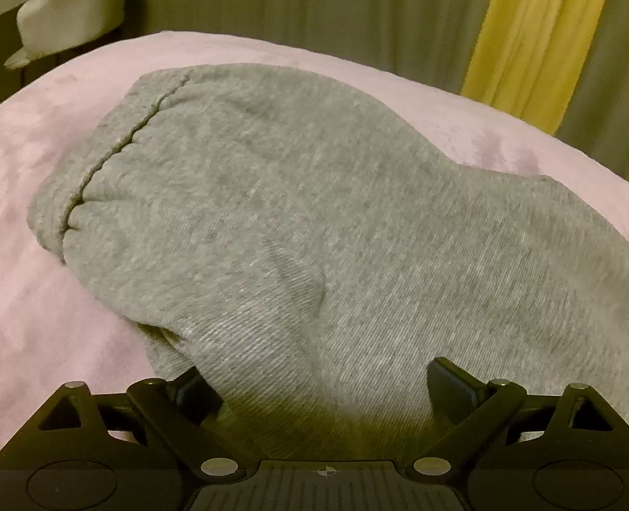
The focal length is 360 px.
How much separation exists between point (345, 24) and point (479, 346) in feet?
3.43

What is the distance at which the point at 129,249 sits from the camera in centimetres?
13.9

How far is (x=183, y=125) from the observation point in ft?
0.61

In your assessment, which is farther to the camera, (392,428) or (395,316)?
(395,316)

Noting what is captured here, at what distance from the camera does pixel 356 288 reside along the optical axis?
173 mm

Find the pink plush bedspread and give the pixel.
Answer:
[1, 294]

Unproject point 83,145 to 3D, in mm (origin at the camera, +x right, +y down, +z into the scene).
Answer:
(-137, -67, 177)

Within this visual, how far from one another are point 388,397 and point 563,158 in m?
0.34

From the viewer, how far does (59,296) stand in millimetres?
165

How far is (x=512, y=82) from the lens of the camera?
839 millimetres

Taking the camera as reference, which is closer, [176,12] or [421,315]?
[421,315]

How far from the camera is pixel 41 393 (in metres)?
0.13

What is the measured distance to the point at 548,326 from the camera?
0.16 m

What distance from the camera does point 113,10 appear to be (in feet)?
3.03

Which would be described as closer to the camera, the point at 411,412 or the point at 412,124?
the point at 411,412

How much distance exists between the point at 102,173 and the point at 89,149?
0.108 feet

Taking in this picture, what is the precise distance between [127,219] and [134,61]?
34.5cm

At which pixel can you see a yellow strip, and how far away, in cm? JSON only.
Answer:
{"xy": [537, 39], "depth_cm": 71.9}

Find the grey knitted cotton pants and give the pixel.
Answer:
[305, 227]

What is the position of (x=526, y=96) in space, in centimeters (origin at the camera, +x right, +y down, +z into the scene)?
(58.7, -45.6, 82.1)
